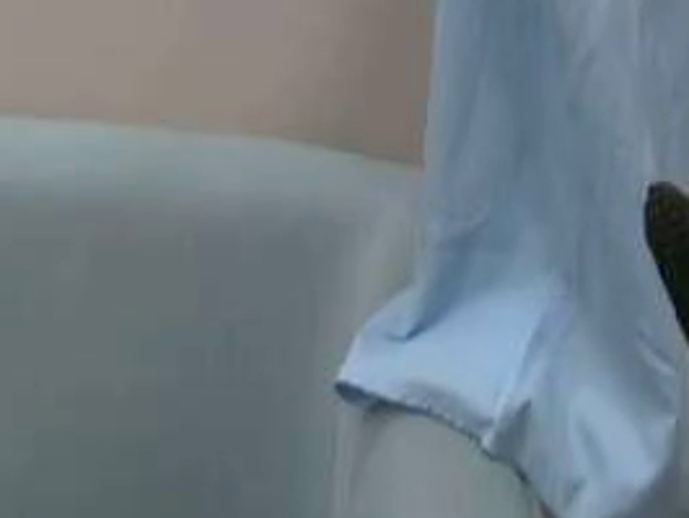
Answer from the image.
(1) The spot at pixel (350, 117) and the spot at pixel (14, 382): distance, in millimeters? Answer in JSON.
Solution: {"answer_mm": 367}
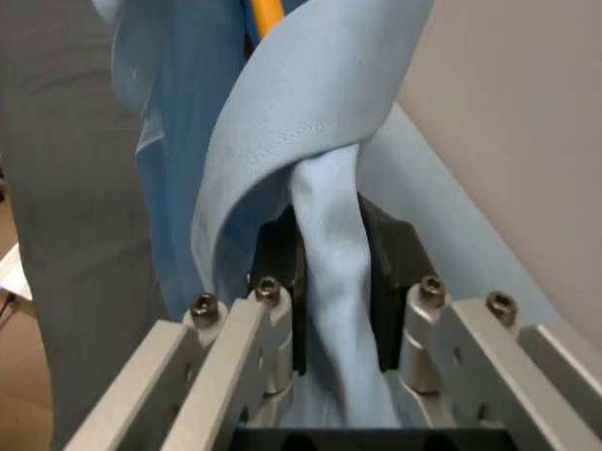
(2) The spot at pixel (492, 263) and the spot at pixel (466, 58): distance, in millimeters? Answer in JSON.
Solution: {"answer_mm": 294}
